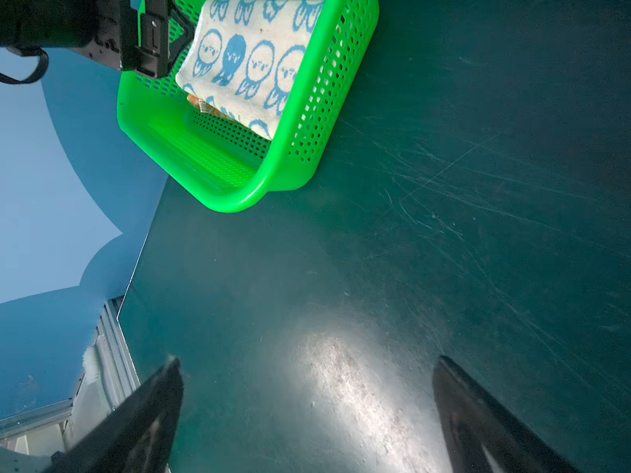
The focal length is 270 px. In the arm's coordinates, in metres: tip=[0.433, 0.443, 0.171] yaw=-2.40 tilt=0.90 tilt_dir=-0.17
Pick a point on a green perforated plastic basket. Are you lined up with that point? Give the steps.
Green perforated plastic basket: pixel (218, 158)
Spot straight below the gripper: (413, 323)
Offset right in the image ≈ -0.213 m
Offset up in the image ≈ 0.175 m
Image right, in the arm's axes = (cos(yaw), sin(yaw)) = (cos(-2.40), sin(-2.40)) = (-0.737, -0.675)
Image up, in the arm's axes = (-sin(yaw), cos(yaw)) = (0.675, -0.737)
Move = offset right × image right + offset up × image up = -0.213 × (-0.737, -0.675) + 0.175 × (0.675, -0.737) = (0.275, 0.015) m
Target = tip + move = (0.433, 0.443) + (0.275, 0.015) = (0.708, 0.458) m
Length of the move = √(0.275² + 0.015²) = 0.275 m
Lined up (within 0.02 m)? 0.275 ≥ 0.02, so no
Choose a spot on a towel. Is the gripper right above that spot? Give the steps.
Towel: pixel (239, 68)
Spot straight below the gripper: (413, 323)
Offset right in the image ≈ -0.173 m
Offset up in the image ≈ 0.273 m
Image right, in the arm's axes = (cos(yaw), sin(yaw)) = (cos(-2.40), sin(-2.40)) = (-0.737, -0.675)
Image up, in the arm's axes = (-sin(yaw), cos(yaw)) = (0.675, -0.737)
Move = offset right × image right + offset up × image up = -0.173 × (-0.737, -0.675) + 0.273 × (0.675, -0.737) = (0.312, -0.084) m
Target = tip + move = (0.433, 0.443) + (0.312, -0.084) = (0.745, 0.359) m
Length of the move = √(0.312² + (-0.084)²) = 0.323 m
Lined up (within 0.02 m)? 0.323 ≥ 0.02, so no
